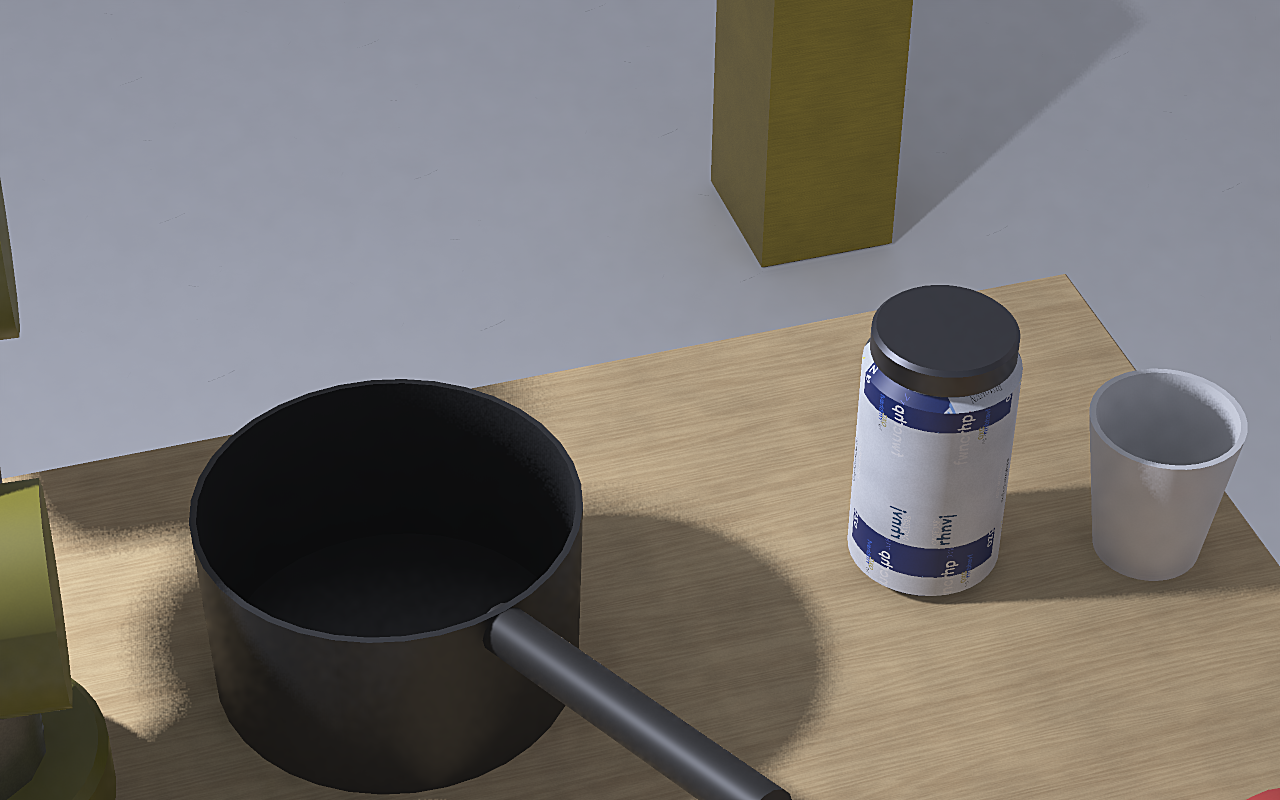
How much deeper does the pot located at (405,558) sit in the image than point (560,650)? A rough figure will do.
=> Estimated 0.2 m.
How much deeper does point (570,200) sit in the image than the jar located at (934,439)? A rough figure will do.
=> Estimated 1.6 m.
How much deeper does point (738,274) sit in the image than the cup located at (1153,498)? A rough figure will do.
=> Estimated 1.4 m.
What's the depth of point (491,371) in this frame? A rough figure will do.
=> I'd estimate 2.5 m.
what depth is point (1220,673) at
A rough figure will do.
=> Maybe 1.2 m.
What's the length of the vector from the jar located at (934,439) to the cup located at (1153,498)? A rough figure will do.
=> Just about 0.1 m.
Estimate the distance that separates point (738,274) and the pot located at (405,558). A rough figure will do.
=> Around 1.4 m.
